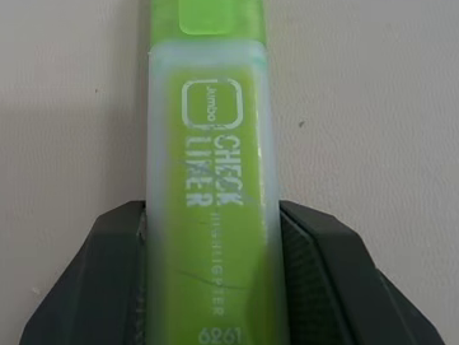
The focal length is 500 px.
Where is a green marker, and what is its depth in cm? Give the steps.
Position in the image: (214, 211)
Opposite edges: (146, 191), (276, 191)
Size in pixels = 276 - 146 = 130 px
True size ≈ 2.4 cm
Distance from the camera = focal length * true size / size in pixels = 500 * 2.4 / 130 = 9.2 cm
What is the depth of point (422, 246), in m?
0.103
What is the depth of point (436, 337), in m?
0.063
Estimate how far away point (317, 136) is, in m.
0.110
